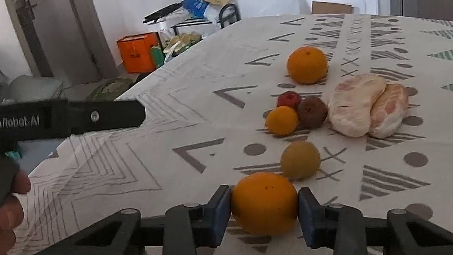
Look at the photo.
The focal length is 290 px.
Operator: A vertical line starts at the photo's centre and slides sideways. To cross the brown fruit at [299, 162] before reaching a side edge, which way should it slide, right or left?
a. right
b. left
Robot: a. right
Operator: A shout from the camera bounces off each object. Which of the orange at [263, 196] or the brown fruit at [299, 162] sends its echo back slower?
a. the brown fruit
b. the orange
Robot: a. the brown fruit
